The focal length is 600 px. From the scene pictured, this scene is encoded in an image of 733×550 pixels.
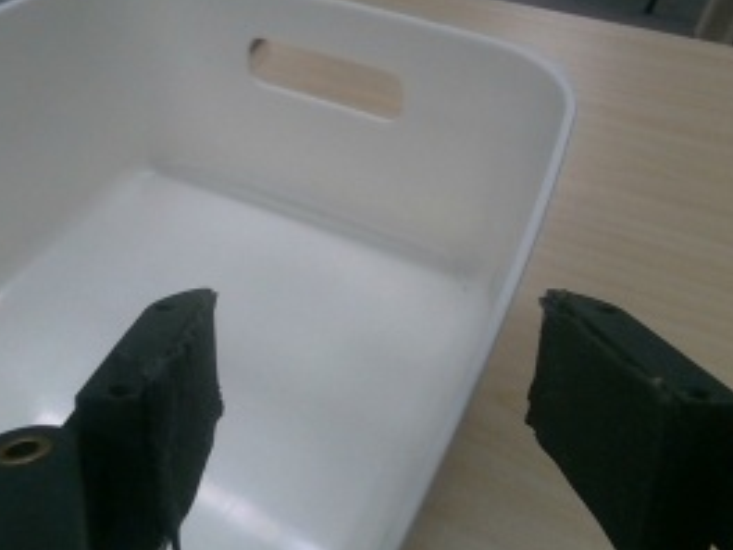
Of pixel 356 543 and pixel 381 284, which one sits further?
pixel 381 284

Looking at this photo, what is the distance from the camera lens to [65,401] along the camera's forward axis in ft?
0.684

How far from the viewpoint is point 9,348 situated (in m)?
0.222

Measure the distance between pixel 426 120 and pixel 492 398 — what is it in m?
0.112

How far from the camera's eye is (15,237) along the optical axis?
9.73 inches

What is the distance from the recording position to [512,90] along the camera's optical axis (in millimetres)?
224

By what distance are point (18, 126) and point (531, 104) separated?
20.1 cm

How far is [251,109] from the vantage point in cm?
27.8

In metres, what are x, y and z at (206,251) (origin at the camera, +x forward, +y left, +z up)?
(0.264, 0.071, 0.010)

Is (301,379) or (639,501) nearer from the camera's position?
(639,501)

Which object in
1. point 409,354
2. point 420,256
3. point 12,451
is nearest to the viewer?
point 12,451

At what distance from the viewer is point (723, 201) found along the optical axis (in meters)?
0.324

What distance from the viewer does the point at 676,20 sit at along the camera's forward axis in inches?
76.12

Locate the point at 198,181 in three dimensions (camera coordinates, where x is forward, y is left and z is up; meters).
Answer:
(0.297, 0.084, 0.046)

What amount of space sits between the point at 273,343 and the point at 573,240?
0.153 metres

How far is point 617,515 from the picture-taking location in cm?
8.1

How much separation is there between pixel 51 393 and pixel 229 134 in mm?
144

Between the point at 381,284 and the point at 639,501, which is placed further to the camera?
the point at 381,284

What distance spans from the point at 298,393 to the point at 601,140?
0.795 feet

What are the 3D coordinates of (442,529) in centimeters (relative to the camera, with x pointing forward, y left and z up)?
(18.8, -2.4, -7.9)

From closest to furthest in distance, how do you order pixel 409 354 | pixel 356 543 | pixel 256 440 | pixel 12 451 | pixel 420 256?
pixel 12 451 → pixel 356 543 → pixel 256 440 → pixel 409 354 → pixel 420 256

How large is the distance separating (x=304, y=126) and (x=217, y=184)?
5.6cm

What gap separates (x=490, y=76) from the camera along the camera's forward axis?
22.7 centimetres
